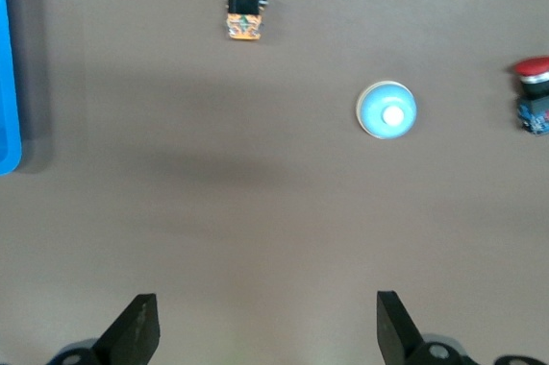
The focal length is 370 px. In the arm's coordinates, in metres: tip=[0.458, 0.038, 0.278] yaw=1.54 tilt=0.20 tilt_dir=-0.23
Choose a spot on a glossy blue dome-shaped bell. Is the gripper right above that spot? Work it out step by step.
Glossy blue dome-shaped bell: pixel (386, 109)
Where the gripper would land: (289, 141)
Error right in the picture: about 0.103 m
Error up in the picture: about 0.043 m
Picture right, in the arm's axes = (cos(yaw), sin(yaw)) = (cos(1.54), sin(1.54)) = (0.031, 1.000)
Picture up, in the arm's axes = (-sin(yaw), cos(yaw)) = (-1.000, 0.031)
Move = error right * picture right + error up * picture up = 0.103 * (0.031, 1.000) + 0.043 * (-1.000, 0.031) = (-0.040, 0.104) m
Goal = tip + move = (0.458, 0.038) + (-0.040, 0.104) = (0.418, 0.142) m
Length of the move = sqrt((-0.040)^2 + 0.104^2) = 0.111 m
Lined up (within 0.02 m)? 0.111 >= 0.02, so no
